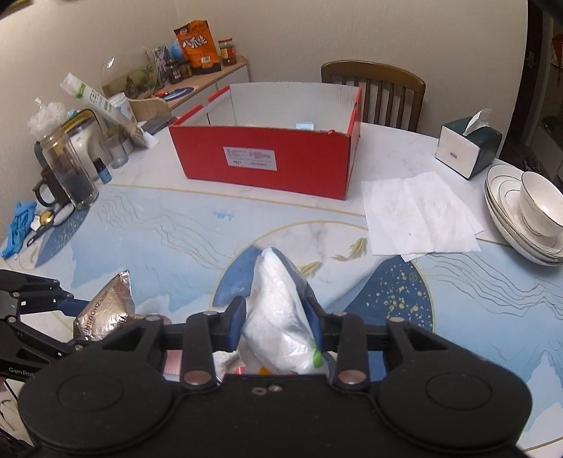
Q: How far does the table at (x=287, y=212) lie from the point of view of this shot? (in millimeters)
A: I'd say 363 millimeters.
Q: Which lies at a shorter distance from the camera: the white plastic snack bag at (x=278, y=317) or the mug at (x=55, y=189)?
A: The nearer one is the white plastic snack bag.
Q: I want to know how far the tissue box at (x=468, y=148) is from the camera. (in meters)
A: It's roughly 0.341 meters from the lens.
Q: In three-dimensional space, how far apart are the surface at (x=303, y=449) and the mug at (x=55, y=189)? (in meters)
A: Looks like 0.668 meters.
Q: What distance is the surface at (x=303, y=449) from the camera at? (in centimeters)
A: It's roughly 3.6 centimeters from the lens.
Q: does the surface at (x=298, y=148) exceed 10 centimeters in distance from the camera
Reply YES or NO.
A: YES.
